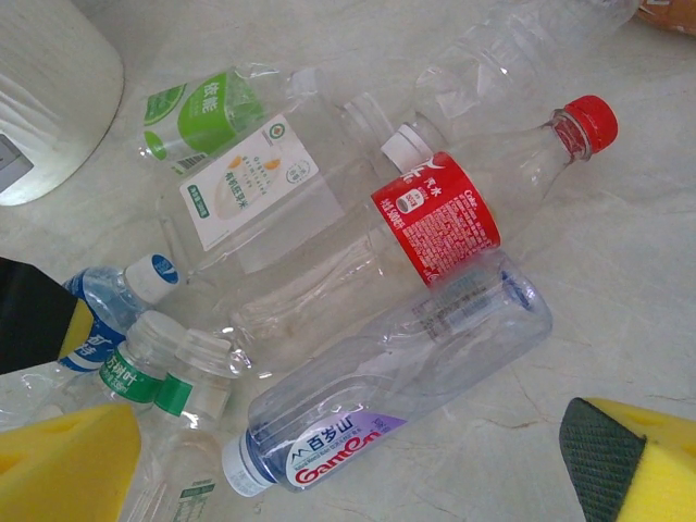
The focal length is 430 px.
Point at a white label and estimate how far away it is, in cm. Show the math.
Location: (272, 162)
Edges: (192, 219), (300, 142)
Size in the image = √((300 - 192)² + (219 - 142)²) = 133 px
Real size ≈ 8.6 cm
Distance = focal length × real size / size in the image = 430 × 8.6 / 133 = 27.8 cm
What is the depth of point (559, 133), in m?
0.227
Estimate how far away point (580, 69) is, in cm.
27.4
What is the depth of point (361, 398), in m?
0.201
